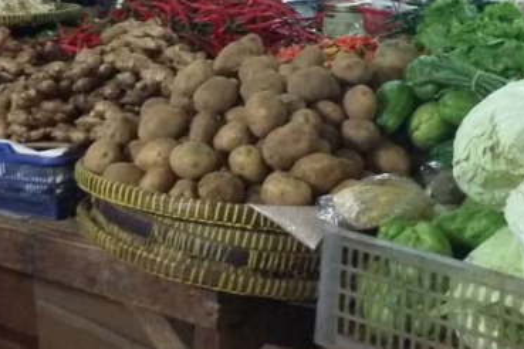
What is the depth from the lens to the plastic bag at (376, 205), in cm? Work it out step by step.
Edges: (318, 216), (424, 189)
True size parallel to the image plane ≈ 21.9 cm
Size in pixels = √((424 - 318)² + (216 - 189)²) = 109 px
Focal length ≈ 990 px
Depth = focal length · true size / size in pixels = 990 · 21.9 / 109 = 198.9 cm
